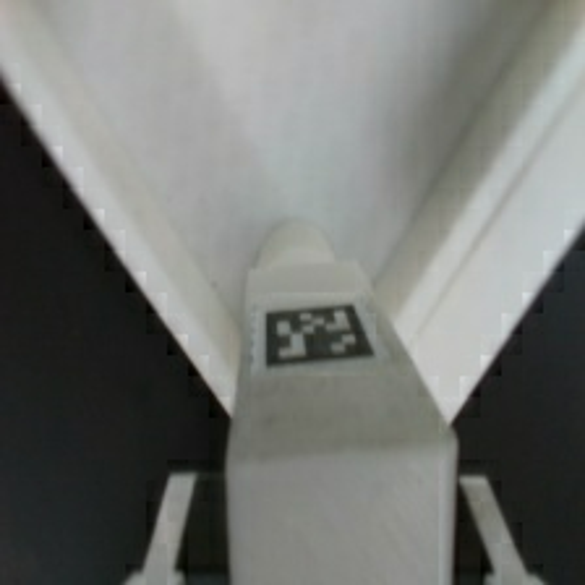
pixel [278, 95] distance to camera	13.9 cm.
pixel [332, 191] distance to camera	14.6 cm.
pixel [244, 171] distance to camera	14.2 cm.
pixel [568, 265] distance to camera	15.8 cm.
